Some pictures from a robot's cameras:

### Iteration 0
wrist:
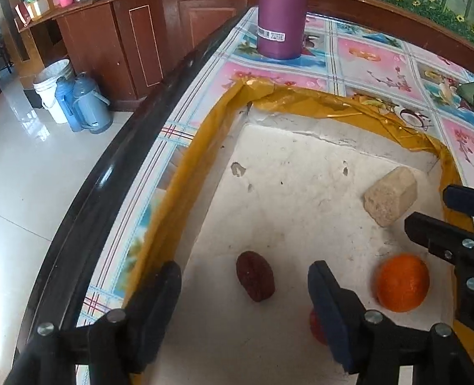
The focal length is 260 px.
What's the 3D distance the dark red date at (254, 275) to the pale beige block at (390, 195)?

Around 10 cm.

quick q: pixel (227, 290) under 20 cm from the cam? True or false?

True.


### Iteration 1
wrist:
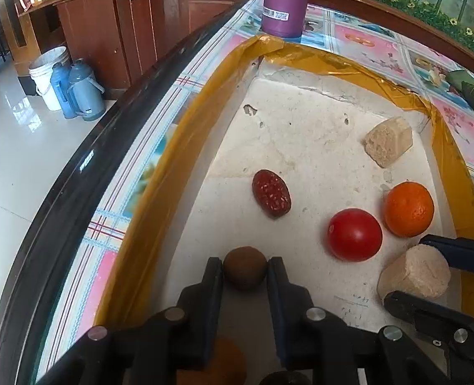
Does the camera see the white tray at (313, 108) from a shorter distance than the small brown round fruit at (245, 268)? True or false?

False.

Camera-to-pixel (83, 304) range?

Around 11 cm.

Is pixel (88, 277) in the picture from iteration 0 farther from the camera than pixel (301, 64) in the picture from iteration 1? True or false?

False.

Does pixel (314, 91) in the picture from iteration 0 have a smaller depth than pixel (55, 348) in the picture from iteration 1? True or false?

False.

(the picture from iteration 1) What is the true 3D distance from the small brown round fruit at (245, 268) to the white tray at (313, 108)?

Around 15 cm.

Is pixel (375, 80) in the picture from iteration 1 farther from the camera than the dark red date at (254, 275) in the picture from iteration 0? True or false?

True.

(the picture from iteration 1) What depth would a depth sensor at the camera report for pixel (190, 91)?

Around 21 cm.

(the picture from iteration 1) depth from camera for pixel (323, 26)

Around 35 cm.

